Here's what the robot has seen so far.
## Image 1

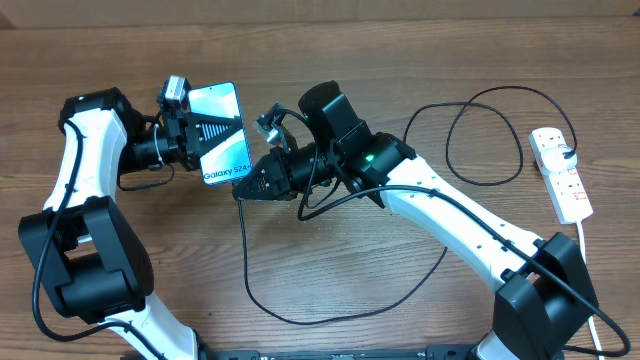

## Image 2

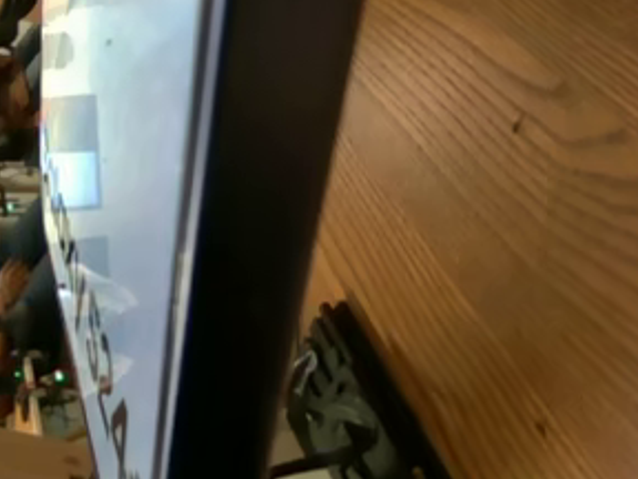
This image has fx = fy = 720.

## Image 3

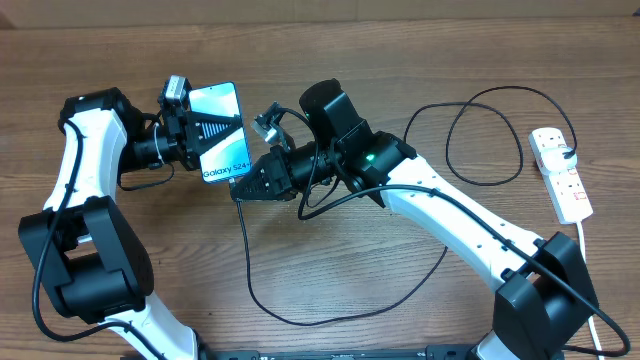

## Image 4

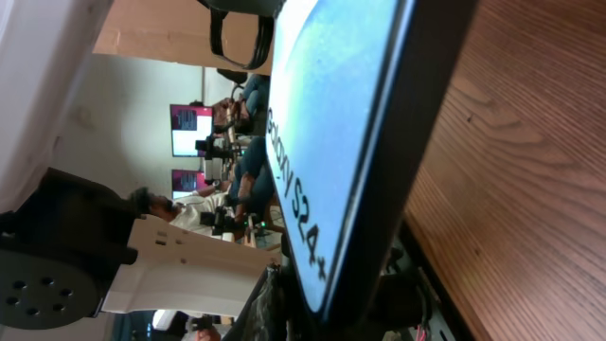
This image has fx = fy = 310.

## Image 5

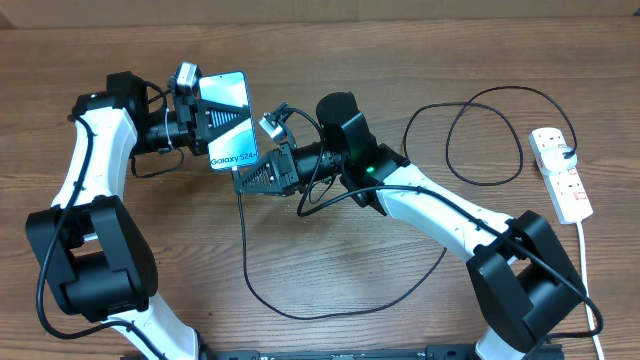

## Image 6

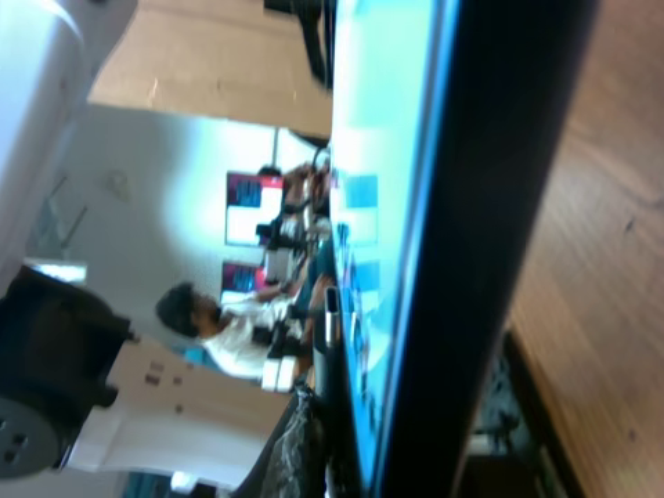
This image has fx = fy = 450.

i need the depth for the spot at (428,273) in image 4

0.392 m

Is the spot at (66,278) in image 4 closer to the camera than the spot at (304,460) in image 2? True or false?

True

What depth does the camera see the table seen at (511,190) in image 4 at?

0.298 m

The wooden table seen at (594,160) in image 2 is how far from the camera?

0.345 m

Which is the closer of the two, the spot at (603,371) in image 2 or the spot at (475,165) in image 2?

The spot at (603,371) in image 2

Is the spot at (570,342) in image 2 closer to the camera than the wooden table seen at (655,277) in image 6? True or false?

False

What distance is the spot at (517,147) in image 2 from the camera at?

0.382 m

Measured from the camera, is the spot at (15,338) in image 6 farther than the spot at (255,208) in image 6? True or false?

False

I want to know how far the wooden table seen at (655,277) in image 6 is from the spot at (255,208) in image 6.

3.596 m

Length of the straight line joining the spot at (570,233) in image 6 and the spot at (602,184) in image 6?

0.051 m

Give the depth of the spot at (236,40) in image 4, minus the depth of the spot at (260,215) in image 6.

-3.080 m

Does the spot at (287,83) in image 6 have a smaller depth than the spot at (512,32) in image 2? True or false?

False

